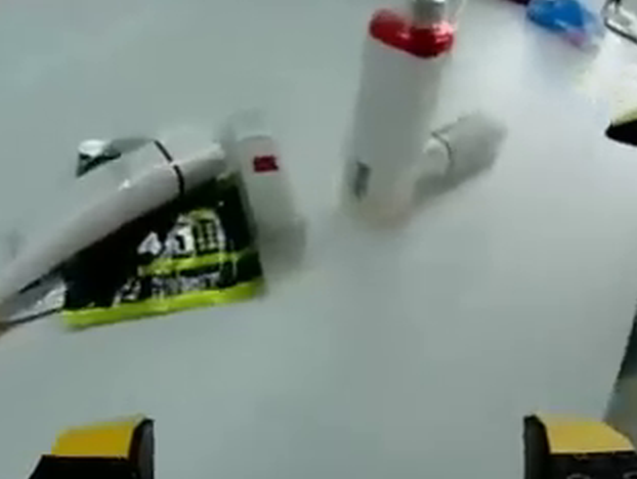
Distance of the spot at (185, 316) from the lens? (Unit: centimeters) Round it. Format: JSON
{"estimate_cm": 22}

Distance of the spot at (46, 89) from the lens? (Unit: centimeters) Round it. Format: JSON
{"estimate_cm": 36}

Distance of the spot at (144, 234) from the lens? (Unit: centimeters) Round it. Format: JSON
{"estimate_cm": 25}

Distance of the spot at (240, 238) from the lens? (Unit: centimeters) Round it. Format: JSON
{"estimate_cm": 25}

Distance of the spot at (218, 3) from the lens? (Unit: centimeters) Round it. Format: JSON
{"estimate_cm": 53}

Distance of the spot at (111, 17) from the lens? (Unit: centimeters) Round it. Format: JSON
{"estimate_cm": 49}

